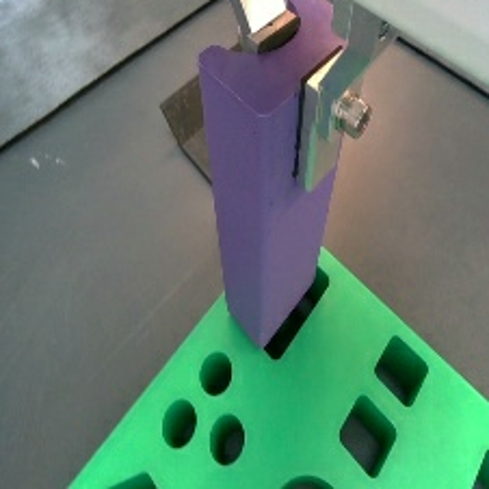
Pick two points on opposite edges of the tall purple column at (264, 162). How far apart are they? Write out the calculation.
Actual size ~ 14.2 cm
Endpoints: (256, 342), (270, 53)
Apparent size = sqrt((270 - 256)**2 + (342 - 53)**2) = 289 px
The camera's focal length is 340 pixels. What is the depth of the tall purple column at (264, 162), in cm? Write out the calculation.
Distance from the camera = focal length * actual size / apparent size = 340 * 14.2 / 289 = 16.7 cm
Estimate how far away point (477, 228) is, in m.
0.32
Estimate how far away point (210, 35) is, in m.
0.48
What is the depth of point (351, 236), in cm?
32.4
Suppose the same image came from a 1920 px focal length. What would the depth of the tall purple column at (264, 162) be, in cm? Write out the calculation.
Distance from the camera = focal length * actual size / apparent size = 1920 * 14.2 / 289 = 94.3 cm
